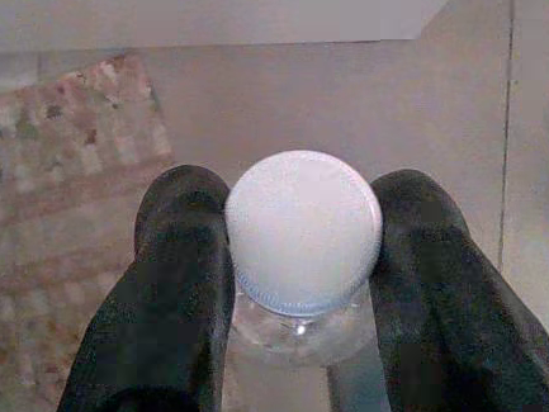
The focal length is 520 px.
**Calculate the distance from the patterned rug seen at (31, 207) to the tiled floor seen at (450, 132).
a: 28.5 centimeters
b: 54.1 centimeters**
b: 54.1 centimeters

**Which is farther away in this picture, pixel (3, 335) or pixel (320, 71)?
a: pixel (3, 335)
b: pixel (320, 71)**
a: pixel (3, 335)

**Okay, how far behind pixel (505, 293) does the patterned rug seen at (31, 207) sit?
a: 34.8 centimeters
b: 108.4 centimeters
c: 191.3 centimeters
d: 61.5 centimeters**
d: 61.5 centimeters

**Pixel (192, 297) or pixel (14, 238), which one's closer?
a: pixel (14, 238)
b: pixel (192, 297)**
b: pixel (192, 297)

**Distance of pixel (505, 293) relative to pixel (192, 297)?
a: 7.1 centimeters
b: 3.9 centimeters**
b: 3.9 centimeters

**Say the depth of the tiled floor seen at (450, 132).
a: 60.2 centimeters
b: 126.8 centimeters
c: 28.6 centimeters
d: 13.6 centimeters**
a: 60.2 centimeters

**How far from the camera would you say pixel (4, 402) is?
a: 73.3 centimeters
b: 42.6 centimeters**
a: 73.3 centimeters

